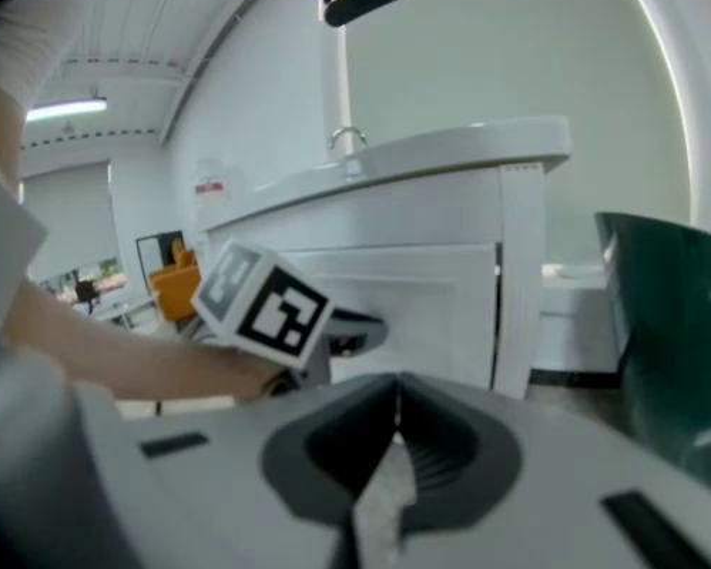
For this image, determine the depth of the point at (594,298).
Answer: 43.5 centimetres
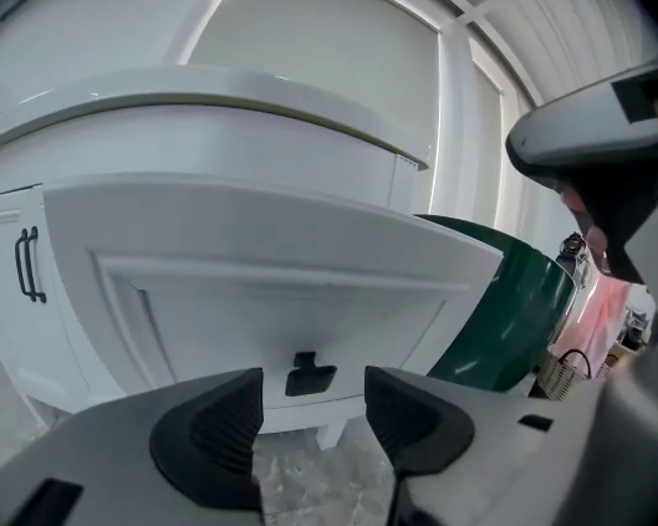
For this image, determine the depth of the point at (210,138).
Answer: 18.5 centimetres
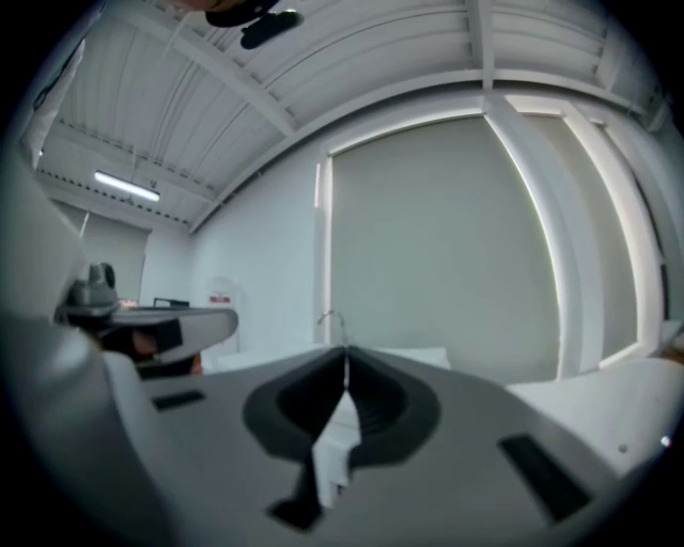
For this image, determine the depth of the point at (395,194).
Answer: 107.2 centimetres
